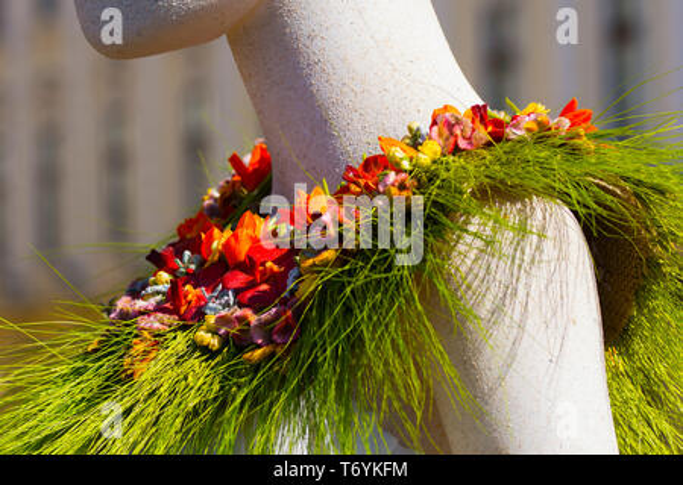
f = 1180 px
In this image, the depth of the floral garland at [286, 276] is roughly 75.7 cm.
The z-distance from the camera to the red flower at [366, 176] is 73.2 cm.
